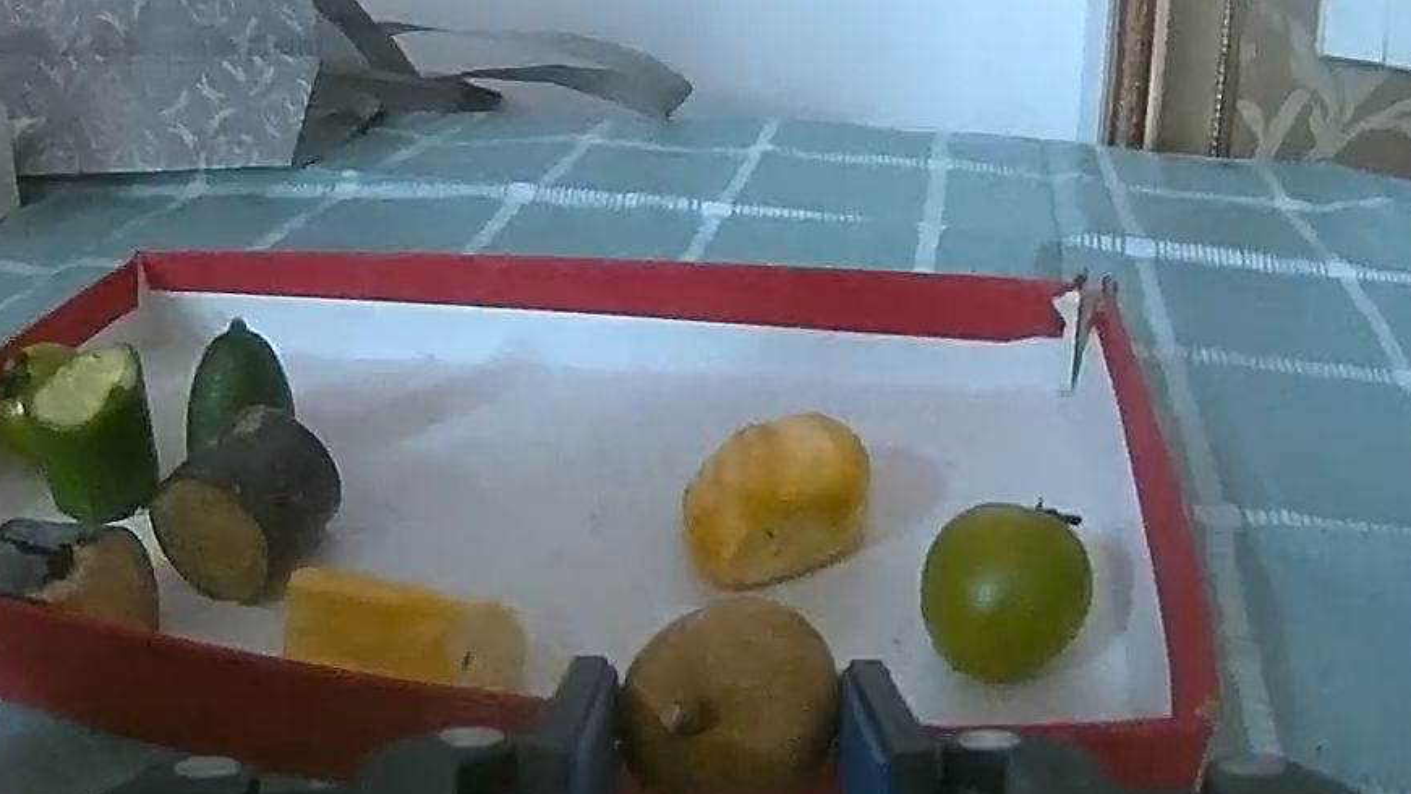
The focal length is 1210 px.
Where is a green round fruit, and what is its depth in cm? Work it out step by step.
Pixel: (1008, 574)
Endpoints: (1006, 503), (1006, 683)
Span in pixels = 683 - 503 = 180 px
True span ~ 3.7 cm
Distance from the camera = focal length * true span / span in pixels = 1210 * 3.7 / 180 = 24.9 cm
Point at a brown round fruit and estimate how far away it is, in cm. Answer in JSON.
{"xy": [729, 697], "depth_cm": 13.6}
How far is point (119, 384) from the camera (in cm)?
28.4
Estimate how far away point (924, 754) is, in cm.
10.4
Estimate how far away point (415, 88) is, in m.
0.665
